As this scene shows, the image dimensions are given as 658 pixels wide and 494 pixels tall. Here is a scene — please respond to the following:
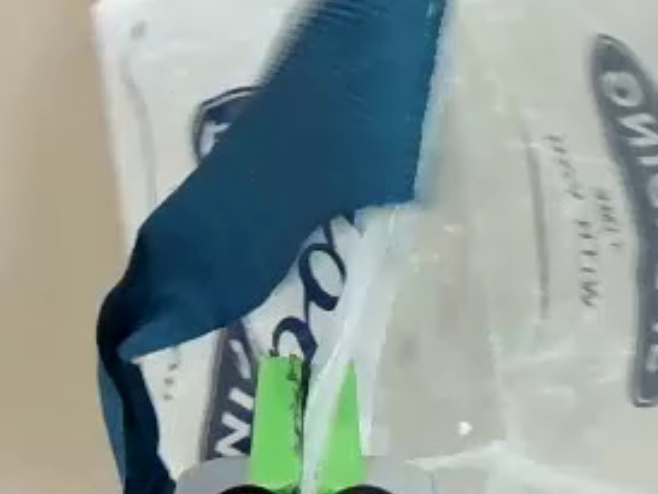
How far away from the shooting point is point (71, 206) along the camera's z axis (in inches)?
14.26

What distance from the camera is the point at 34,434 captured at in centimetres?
35.8

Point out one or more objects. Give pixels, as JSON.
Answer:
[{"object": "navy strap", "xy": [292, 121]}]

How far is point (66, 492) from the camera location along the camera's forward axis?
1.189 feet

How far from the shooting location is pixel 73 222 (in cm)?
36.2

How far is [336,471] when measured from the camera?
0.380ft

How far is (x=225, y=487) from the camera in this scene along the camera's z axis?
11.0cm

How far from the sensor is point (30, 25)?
1.163ft
